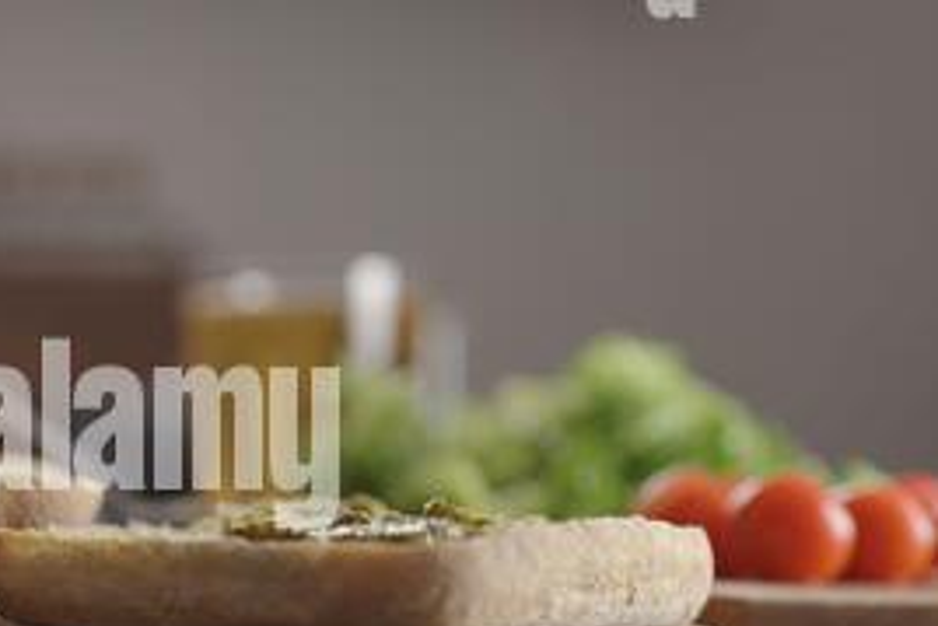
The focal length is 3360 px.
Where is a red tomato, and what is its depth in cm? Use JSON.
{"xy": [792, 533], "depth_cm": 78.5}
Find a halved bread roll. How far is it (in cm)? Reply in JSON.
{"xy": [351, 589], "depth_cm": 61.3}
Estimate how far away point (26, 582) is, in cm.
65.7
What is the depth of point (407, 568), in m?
0.607
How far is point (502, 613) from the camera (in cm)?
62.7
